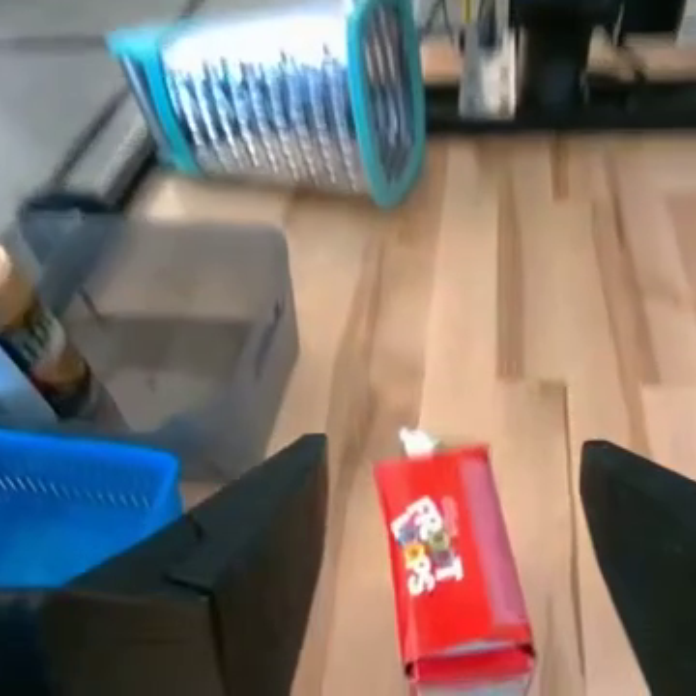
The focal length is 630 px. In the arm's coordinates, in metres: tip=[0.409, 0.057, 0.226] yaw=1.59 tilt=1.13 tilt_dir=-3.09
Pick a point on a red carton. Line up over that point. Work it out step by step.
Red carton: at (464, 629)
Going straight down, the gripper lands at: (465, 653)
Gap right in the image ≈ 0.001 m
Gap up in the image ≈ 0.006 m
Image right, in the arm's axes = (cos(yaw), sin(yaw)) = (cos(1.59), sin(1.59)) = (-0.019, 1.000)
Image up, in the arm's axes = (-sin(yaw), cos(yaw)) = (-1.000, -0.019)
Move = gap right × image right + gap up × image up = 0.001 × (-0.019, 1.000) + 0.006 × (-1.000, -0.019) = (-0.006, 0.001) m
Target = tip + move = (0.409, 0.057) + (-0.006, 0.001) = (0.403, 0.058) m
Length of the move = √((-0.006)² + 0.001²) = 0.006 m
Lined up before moving (within 0.02 m)? 0.006 < 0.02, so yes
